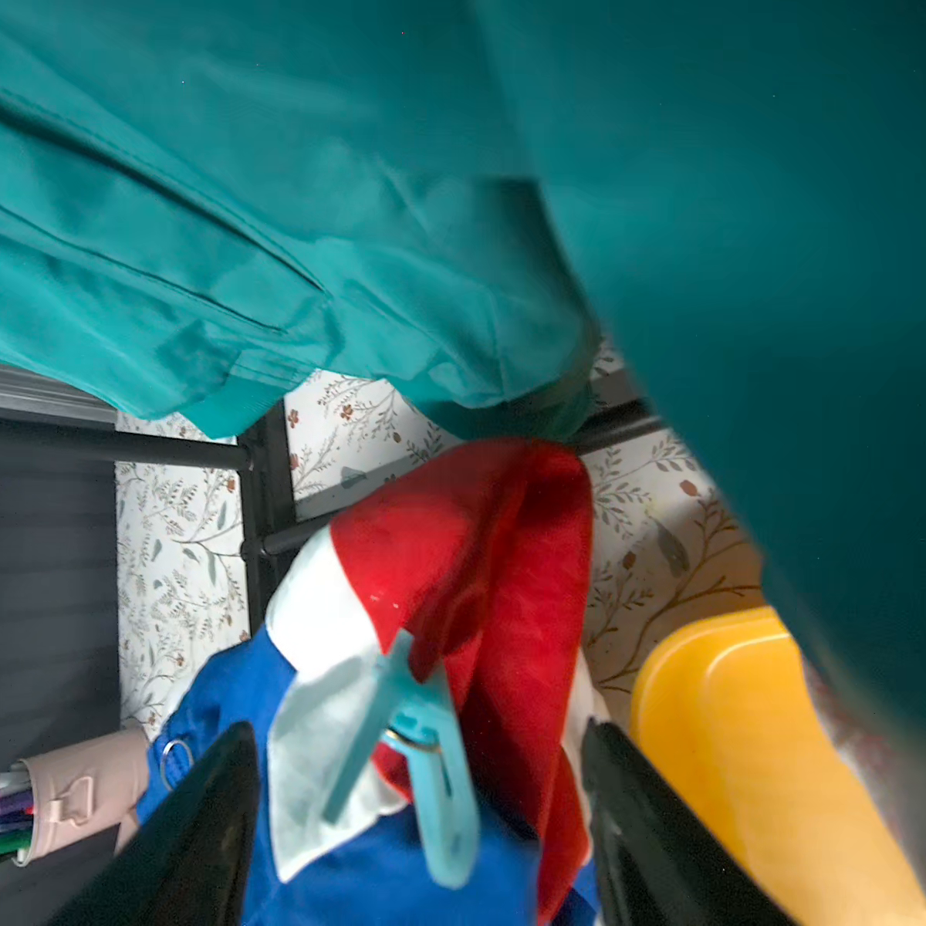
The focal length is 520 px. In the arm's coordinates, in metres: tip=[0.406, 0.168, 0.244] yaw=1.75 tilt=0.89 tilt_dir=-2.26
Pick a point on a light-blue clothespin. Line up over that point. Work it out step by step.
Light-blue clothespin: at (437, 770)
Spot straight below the gripper: (672, 639)
Error right in the image ≈ -0.019 m
Error up in the image ≈ -0.014 m
Image right, in the arm's axes = (cos(yaw), sin(yaw)) = (cos(1.75), sin(1.75)) = (-0.178, 0.984)
Image up, in the arm's axes = (-sin(yaw), cos(yaw)) = (-0.984, -0.178)
Move = error right × image right + error up × image up = -0.019 × (-0.178, 0.984) + (-0.014) × (-0.984, -0.178) = (0.017, -0.016) m
Target = tip + move = (0.406, 0.168) + (0.017, -0.016) = (0.423, 0.152) m
Distance to move = √(0.017² + (-0.016)²) = 0.023 m
Lined up before the move (within 0.02 m)? 0.023 ≥ 0.02, so no
